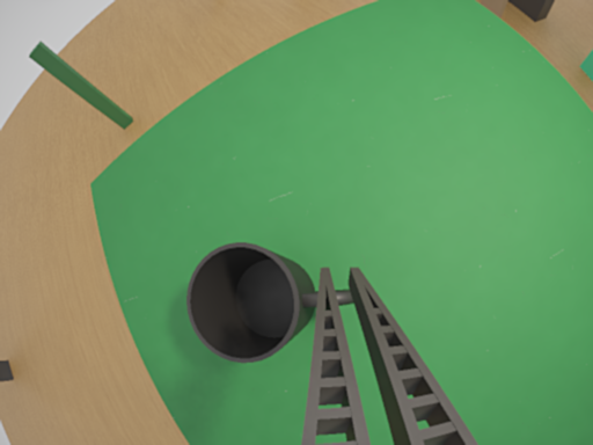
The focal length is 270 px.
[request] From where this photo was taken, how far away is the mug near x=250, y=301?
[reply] 239 millimeters
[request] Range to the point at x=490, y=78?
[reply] 246 millimeters
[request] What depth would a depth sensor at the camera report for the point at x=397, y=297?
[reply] 220 millimeters
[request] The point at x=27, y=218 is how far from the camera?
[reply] 1564 millimeters
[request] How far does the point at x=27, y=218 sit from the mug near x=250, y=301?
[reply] 2664 millimeters
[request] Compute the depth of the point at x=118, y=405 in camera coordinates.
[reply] 1046 millimeters
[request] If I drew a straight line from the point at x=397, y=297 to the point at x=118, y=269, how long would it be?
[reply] 311 millimeters
